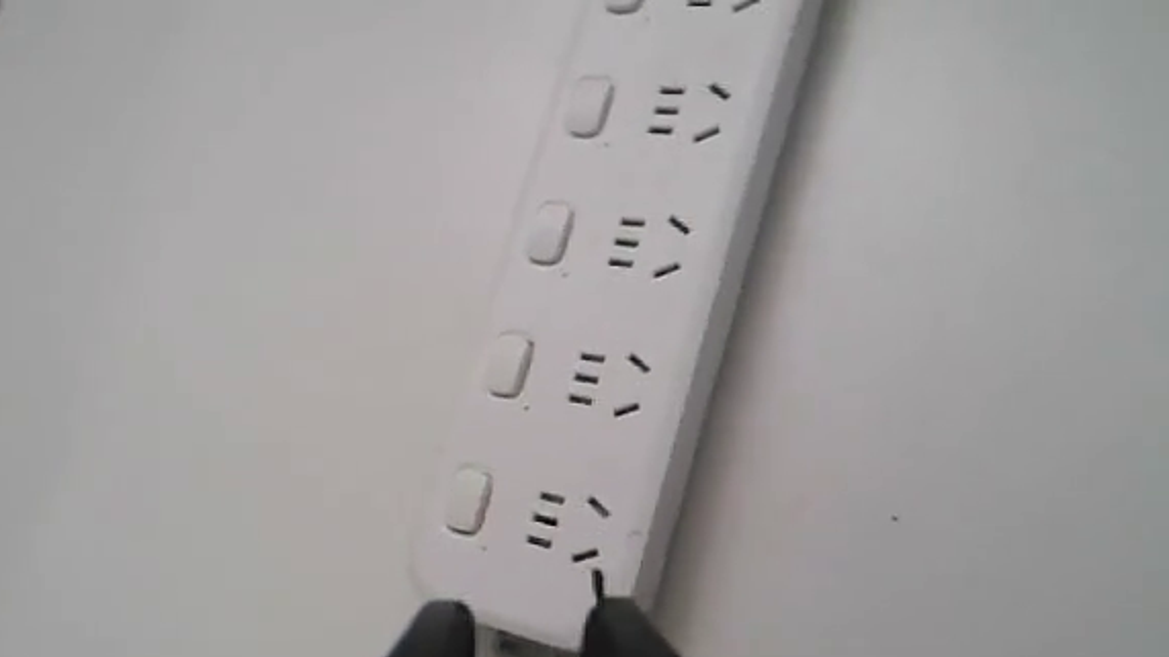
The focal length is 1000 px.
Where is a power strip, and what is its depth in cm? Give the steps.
Position in the image: (564, 479)
Opposite edges: (501, 268), (725, 336)
Size in pixels = sqrt((725 - 501)^2 + (336 - 268)^2) = 234 px
Physical size ≈ 6.9 cm
Depth = focal length * physical size / size in pixels = 1000 * 6.9 / 234 = 29.5 cm
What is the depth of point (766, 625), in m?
0.278
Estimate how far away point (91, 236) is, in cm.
43.3
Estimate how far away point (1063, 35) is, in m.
0.287
